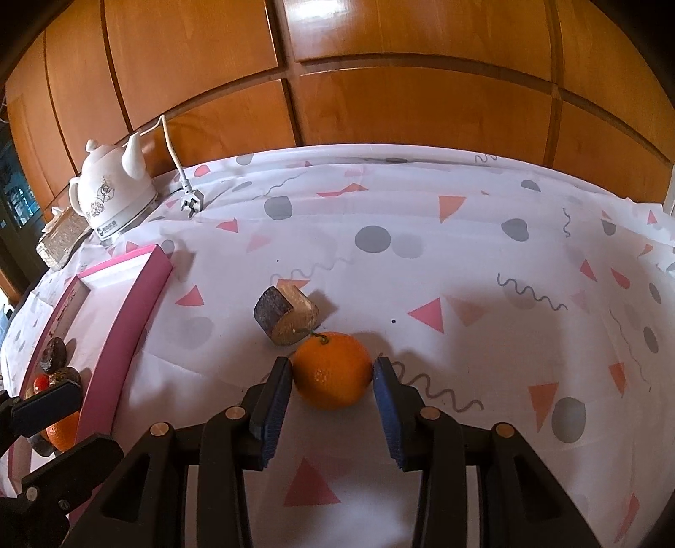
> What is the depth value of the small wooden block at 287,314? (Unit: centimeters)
14.0
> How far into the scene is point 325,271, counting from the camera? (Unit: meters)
0.201
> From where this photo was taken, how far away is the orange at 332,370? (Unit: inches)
4.4
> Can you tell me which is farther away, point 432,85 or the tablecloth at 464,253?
point 432,85
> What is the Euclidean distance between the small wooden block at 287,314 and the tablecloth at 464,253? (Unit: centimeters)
15.2
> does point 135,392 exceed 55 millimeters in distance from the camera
yes
